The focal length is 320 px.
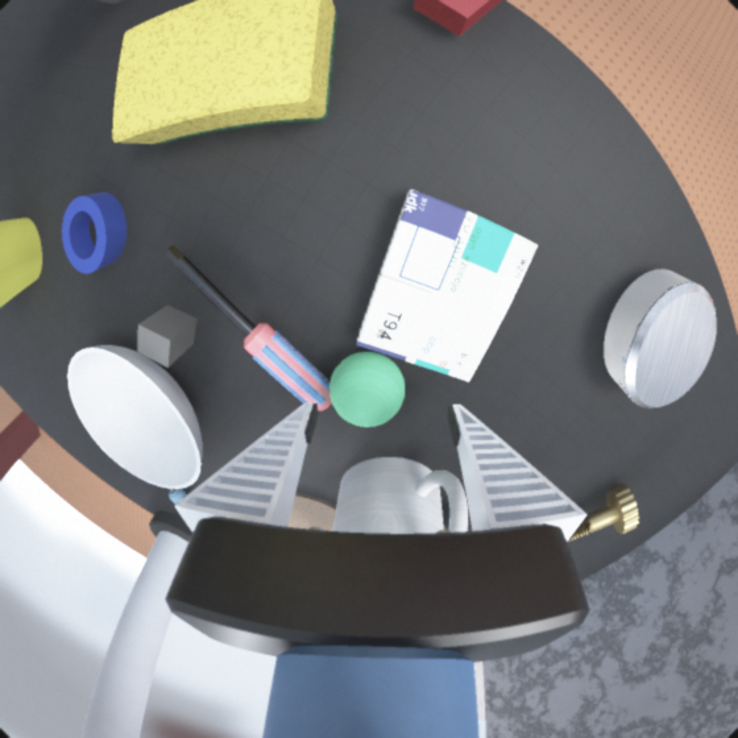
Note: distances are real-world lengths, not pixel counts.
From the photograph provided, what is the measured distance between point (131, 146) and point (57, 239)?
0.107 m

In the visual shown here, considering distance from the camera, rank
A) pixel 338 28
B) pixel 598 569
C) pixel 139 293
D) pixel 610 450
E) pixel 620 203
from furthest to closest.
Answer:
pixel 598 569, pixel 610 450, pixel 139 293, pixel 620 203, pixel 338 28

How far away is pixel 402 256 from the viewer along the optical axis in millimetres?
132

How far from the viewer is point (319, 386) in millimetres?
177

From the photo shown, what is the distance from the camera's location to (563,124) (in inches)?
4.14

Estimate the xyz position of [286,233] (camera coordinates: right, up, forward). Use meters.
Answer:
(-0.042, 0.068, 0.149)

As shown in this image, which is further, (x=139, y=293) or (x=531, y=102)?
(x=139, y=293)

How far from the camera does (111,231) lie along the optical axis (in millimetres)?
134

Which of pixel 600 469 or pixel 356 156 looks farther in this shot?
pixel 600 469

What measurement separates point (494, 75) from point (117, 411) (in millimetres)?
345

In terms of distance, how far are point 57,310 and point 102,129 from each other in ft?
0.517

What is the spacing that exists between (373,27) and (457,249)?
0.123m

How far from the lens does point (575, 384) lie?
18.1cm

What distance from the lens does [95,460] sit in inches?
11.16

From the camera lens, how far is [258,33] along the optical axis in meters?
0.068

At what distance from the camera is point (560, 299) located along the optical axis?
154 mm

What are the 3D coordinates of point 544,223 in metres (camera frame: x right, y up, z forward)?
(0.090, 0.074, 0.134)
